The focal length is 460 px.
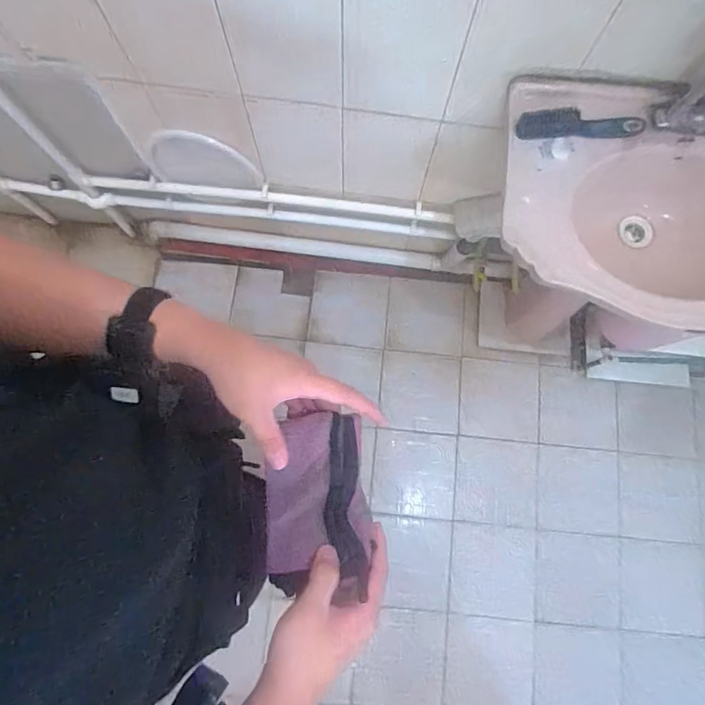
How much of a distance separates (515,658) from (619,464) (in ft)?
1.991

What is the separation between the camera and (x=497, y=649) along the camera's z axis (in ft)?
3.987

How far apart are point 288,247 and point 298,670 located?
1.226m

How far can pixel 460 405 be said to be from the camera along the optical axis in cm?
135.8

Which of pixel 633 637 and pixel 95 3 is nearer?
pixel 95 3

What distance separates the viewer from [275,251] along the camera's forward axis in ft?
4.682

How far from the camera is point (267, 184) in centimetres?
113.4

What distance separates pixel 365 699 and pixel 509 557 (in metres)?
0.532

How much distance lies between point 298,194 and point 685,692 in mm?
1639

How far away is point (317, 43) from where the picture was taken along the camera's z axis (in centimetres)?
78.3

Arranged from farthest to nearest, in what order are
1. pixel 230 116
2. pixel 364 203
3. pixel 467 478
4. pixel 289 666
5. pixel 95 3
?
pixel 467 478 > pixel 364 203 > pixel 230 116 > pixel 95 3 > pixel 289 666

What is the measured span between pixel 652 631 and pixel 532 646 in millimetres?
331

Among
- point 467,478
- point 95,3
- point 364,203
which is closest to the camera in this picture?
point 95,3

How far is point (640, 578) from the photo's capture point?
1.232 m

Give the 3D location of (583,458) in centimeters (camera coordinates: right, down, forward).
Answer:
(68.0, 31.0, 132.2)

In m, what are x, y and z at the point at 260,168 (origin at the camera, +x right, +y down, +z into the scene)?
(-0.212, -0.429, 1.087)

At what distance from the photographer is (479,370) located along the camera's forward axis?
1381 millimetres

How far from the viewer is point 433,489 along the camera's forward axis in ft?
4.350

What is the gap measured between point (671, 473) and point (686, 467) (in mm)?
45

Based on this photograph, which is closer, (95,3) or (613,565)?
(95,3)

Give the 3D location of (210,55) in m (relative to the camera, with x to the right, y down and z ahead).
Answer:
(-0.247, -0.518, 0.821)

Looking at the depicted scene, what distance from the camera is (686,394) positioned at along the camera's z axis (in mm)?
1441

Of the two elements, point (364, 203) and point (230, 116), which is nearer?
point (230, 116)
